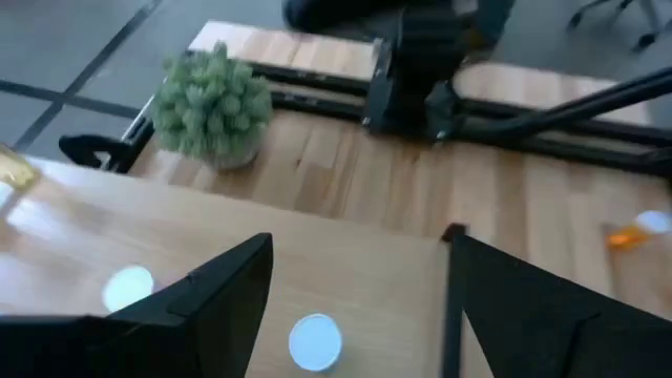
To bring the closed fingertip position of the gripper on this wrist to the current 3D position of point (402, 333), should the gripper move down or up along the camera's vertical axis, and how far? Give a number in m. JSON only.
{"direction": "down", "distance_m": 0.073}

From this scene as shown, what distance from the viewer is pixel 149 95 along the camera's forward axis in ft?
5.55

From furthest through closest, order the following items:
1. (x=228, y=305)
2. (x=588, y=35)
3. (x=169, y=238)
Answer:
(x=588, y=35) > (x=169, y=238) > (x=228, y=305)

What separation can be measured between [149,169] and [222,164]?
12.2 cm

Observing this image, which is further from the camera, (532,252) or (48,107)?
(48,107)

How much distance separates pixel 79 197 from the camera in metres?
0.28

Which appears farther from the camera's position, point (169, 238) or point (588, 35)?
point (588, 35)

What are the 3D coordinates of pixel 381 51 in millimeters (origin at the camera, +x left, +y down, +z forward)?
(-72, -230, 558)

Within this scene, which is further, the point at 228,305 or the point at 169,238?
the point at 169,238

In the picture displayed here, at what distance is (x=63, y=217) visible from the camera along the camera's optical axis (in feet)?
0.89

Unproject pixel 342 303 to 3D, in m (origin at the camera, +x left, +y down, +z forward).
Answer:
(-0.003, 0.076, 0.229)

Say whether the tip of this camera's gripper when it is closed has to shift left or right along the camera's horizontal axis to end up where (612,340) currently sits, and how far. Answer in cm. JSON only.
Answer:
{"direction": "right", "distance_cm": 3.2}

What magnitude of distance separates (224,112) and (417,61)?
228mm

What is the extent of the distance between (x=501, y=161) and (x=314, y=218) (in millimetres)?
324

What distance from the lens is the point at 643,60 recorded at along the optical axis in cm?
179.8

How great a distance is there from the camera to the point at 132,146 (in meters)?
0.47

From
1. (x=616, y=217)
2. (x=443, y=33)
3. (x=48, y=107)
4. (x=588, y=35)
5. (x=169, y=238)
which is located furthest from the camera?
(x=588, y=35)

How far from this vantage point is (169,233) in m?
0.26

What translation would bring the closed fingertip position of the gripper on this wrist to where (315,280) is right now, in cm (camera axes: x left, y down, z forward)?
(2.6, 4.3, 12.8)

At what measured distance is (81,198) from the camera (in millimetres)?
280

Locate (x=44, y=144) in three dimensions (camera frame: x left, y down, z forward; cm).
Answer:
(135.0, -21.8, 154.6)

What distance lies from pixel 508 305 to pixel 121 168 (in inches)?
20.22

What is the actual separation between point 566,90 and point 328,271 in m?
0.51

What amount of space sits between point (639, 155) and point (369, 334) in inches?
18.80

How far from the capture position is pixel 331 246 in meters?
0.25

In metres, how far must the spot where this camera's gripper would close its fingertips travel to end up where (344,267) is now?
0.14

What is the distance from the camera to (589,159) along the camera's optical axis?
0.46m
